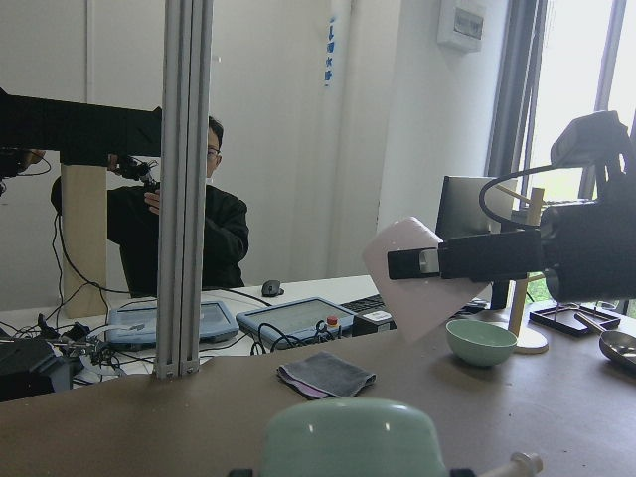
Between the point at (17,439) and the point at (325,129), the object deeper in the scene is the point at (325,129).
The segment joining the point at (110,444) and the point at (452,386) has a length of 0.54m.
Relative to the camera, the point at (452,386) sits at a depth of 0.79m.
The point at (489,61) sits 2.88m from the camera.
Given the point at (110,444) and the point at (336,187), the farther one from the lens is the point at (336,187).
From the lens, the point at (388,83) is about 2.47m away.
